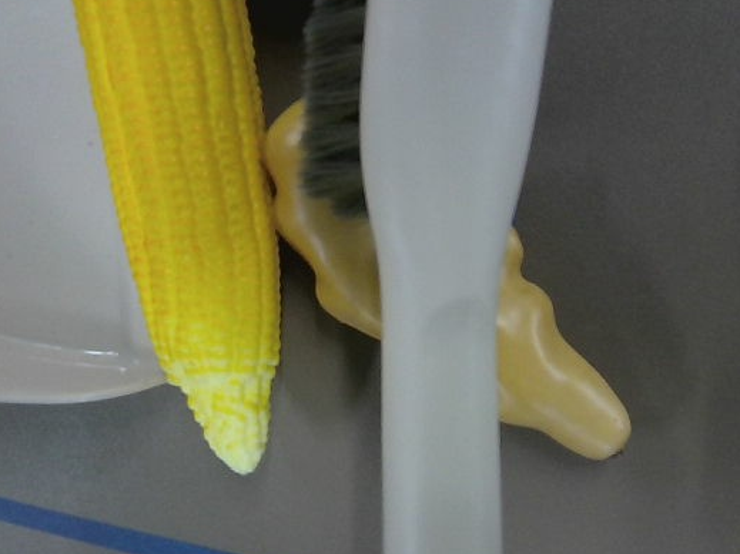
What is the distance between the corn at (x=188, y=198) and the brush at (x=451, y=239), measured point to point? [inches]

about 4 in

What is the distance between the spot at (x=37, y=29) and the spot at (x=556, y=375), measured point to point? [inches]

about 8 in

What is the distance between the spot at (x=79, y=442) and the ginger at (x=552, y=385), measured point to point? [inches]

about 7 in

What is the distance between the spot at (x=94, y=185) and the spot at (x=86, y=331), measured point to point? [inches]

about 2 in

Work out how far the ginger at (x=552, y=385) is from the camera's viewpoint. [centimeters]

about 18 cm

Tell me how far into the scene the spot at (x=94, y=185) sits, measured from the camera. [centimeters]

about 24 cm

